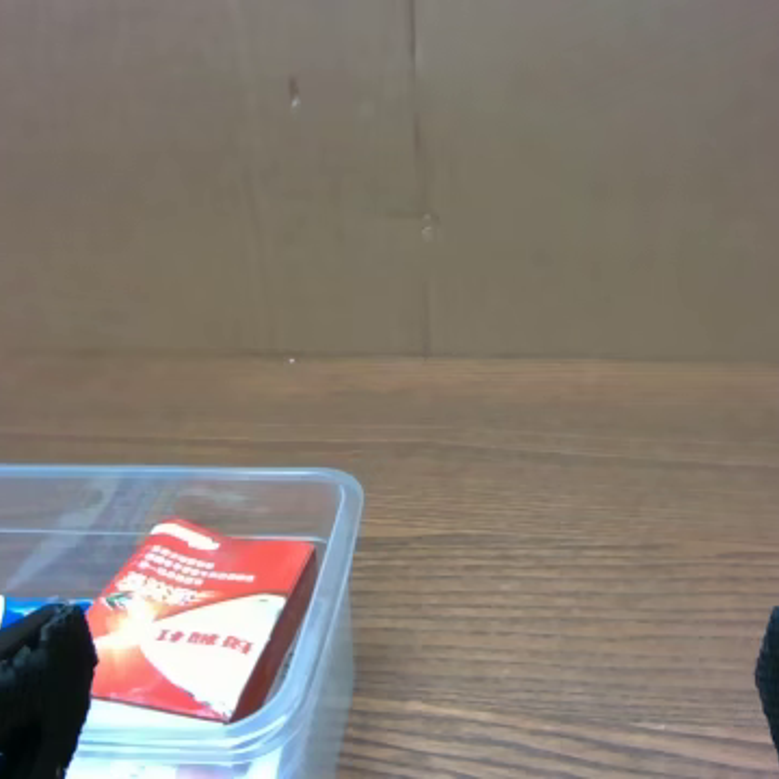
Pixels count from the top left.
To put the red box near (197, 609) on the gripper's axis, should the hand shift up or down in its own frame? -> The gripper should go down.
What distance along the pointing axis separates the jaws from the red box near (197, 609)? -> 13.0 centimeters along the approach axis.
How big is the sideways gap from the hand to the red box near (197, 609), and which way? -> That's 8.2 centimeters to the left.
